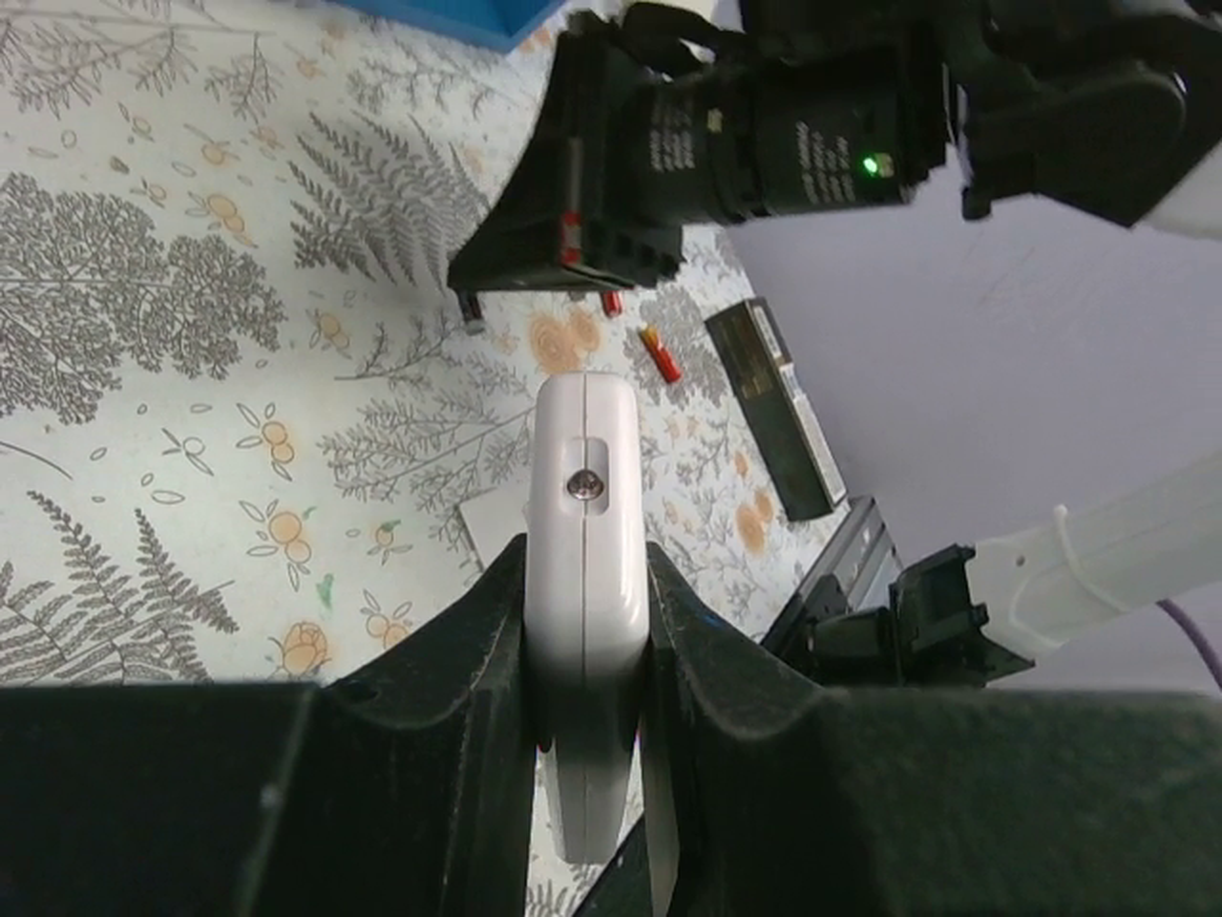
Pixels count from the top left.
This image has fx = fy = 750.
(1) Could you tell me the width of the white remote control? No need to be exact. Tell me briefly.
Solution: Roughly 16 mm.
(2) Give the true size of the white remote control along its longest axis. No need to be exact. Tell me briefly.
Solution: Approximately 83 mm.
